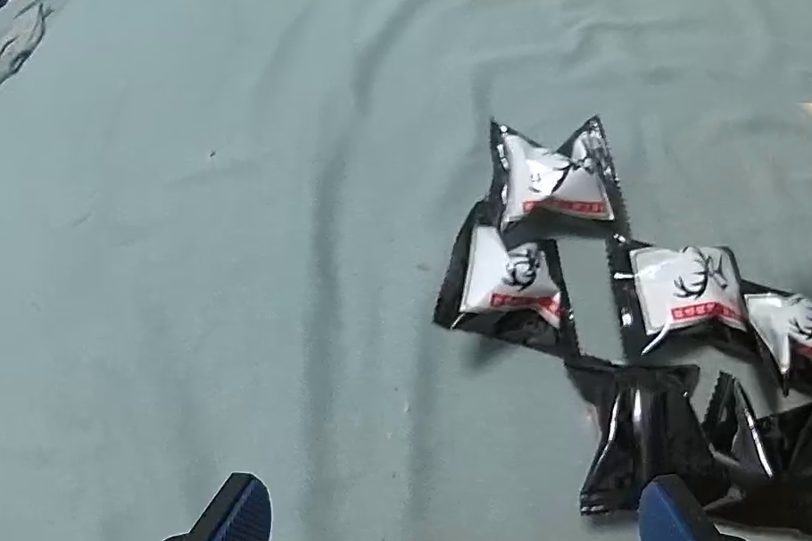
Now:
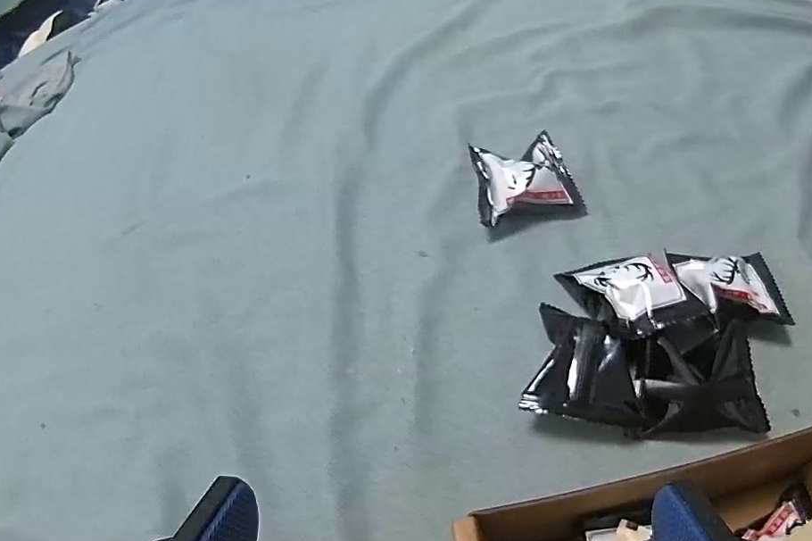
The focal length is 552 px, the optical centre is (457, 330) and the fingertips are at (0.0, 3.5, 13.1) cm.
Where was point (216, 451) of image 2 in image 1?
[165, 515]
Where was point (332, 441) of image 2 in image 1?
[304, 520]
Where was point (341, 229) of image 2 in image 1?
[321, 222]
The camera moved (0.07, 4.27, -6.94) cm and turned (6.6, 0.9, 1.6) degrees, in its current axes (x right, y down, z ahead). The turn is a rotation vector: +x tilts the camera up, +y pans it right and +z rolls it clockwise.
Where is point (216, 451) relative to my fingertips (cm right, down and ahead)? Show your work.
Same point in image 1: (165, 515)
Lens distortion: too large to triangulate
Depth ≈ 25.6 cm
Right of the camera ≈ -12.2 cm
Down from the camera ≈ 6.1 cm
From the fingertips = (right, down, depth) - fingertips = (-12.2, 6.1, 25.6) - (0.0, 3.5, 13.1) = (-12.2, 2.6, 12.5) cm
Between the fingers? no
